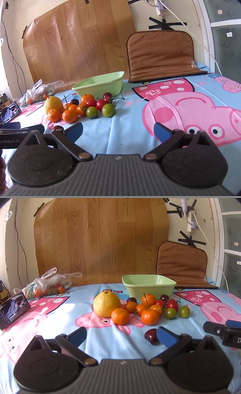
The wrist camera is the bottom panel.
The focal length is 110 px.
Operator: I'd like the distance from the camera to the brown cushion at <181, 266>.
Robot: approx. 56.3 centimeters
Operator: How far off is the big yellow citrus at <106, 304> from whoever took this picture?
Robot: approx. 24.6 centimeters
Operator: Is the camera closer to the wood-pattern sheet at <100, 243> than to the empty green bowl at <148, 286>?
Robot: no
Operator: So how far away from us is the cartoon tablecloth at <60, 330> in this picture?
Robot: approx. 21.6 centimeters
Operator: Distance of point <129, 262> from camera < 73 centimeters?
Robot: yes
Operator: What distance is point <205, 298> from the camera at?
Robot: approx. 34.4 centimeters
